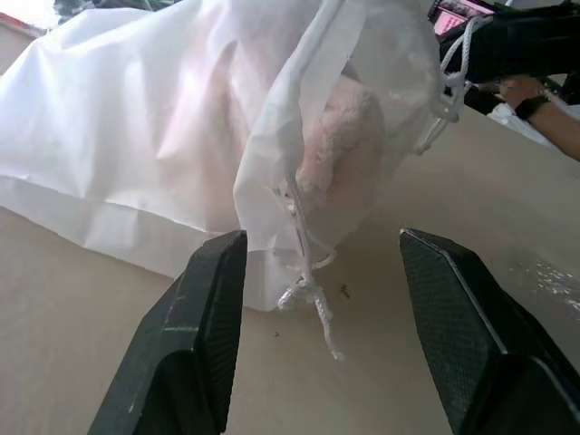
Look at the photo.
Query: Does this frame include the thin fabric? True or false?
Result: True.
